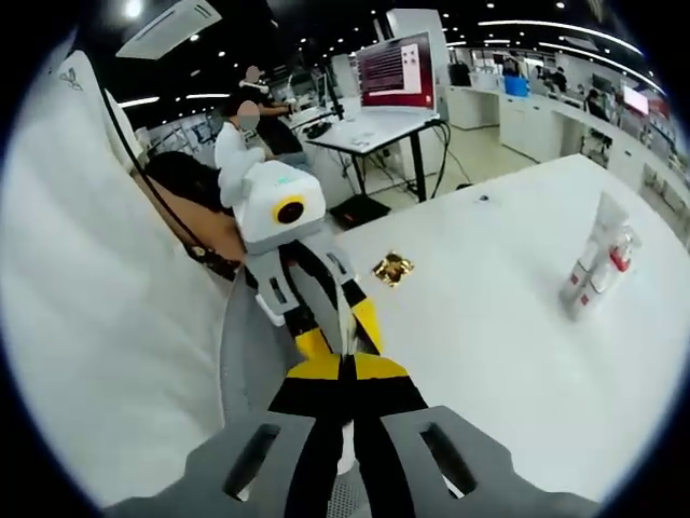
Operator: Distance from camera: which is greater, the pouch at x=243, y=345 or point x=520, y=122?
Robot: point x=520, y=122
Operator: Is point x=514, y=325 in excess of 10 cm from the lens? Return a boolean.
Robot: true
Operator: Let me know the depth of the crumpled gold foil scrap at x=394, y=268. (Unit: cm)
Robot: approximately 40.7 cm
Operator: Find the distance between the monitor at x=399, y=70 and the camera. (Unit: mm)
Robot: approximately 467 mm
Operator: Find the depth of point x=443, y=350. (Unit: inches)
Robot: approximately 10.8 in
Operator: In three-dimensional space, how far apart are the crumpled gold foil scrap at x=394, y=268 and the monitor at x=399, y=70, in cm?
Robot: approximately 53.9 cm
